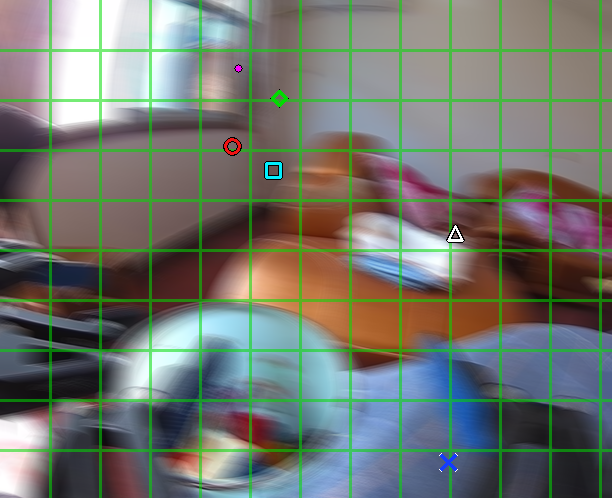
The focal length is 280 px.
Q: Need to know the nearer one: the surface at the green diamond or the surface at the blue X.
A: the surface at the blue X
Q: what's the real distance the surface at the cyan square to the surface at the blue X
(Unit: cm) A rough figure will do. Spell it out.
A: two hundred seventy-nine centimetres
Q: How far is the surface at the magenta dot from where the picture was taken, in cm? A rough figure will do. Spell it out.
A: two hundred seven centimetres
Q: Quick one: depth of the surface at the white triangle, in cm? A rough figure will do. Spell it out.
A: one hundred forty centimetres
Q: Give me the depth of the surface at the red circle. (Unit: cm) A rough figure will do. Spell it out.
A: two hundred twenty-two centimetres
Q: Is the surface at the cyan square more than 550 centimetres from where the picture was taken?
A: no
